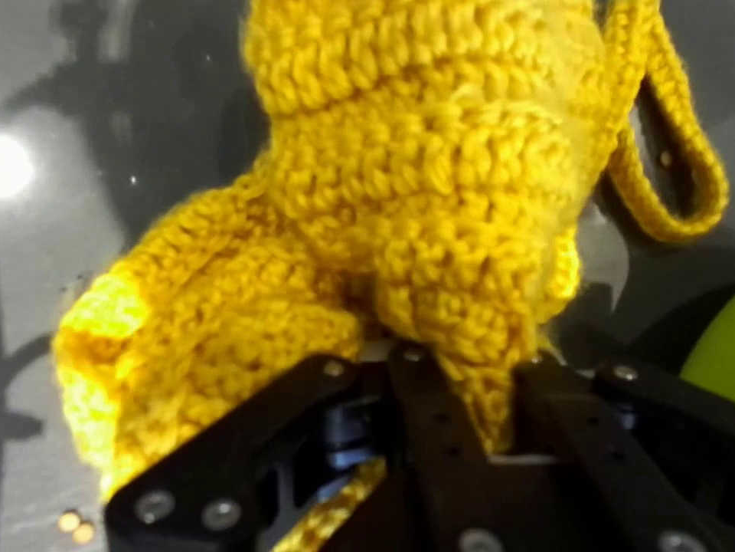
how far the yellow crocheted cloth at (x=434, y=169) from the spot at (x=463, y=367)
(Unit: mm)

roughly 43 mm

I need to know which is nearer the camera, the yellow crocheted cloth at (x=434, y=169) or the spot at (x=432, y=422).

the spot at (x=432, y=422)

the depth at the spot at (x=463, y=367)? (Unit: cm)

roughly 12.2 cm

